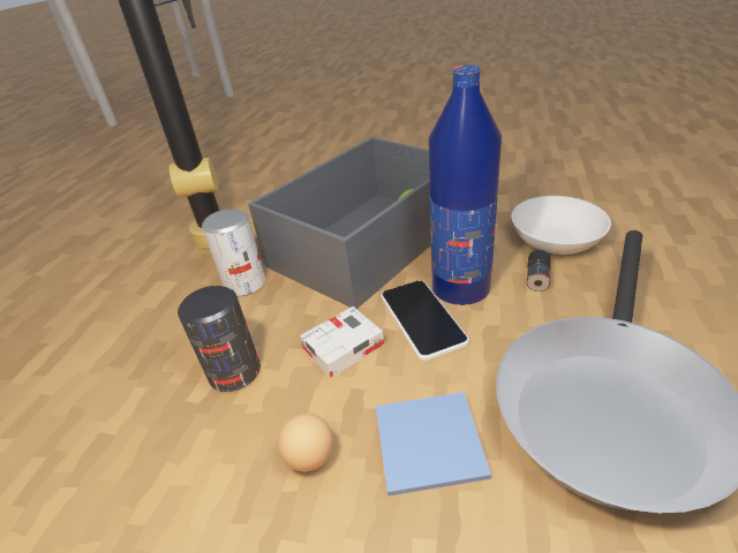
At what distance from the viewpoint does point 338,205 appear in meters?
0.88

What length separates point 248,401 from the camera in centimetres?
57.9

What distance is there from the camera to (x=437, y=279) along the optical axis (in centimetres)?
67.7

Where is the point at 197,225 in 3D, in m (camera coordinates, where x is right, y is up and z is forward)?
(-0.306, 0.092, 0.864)

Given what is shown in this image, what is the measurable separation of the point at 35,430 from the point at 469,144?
0.61 m

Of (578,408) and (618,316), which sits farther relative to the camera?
(618,316)

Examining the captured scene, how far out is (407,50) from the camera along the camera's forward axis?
1.97m

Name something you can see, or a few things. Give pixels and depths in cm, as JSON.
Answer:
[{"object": "can", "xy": [234, 251], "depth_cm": 69.3}, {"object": "bowl", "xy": [560, 224], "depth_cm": 80.6}, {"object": "bottle", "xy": [464, 192], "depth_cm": 57.0}, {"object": "battery", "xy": [539, 271], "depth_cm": 66.9}]

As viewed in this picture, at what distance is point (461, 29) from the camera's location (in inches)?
86.89

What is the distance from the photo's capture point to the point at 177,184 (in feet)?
2.60

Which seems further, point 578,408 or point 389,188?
point 389,188

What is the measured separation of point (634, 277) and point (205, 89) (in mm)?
1625

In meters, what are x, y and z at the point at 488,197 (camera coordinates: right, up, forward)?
(0.148, 0.098, 0.582)

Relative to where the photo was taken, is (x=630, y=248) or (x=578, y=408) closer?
(x=578, y=408)

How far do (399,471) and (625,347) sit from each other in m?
0.31

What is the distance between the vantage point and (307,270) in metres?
0.72

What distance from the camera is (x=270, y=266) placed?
792mm

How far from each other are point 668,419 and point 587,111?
985mm
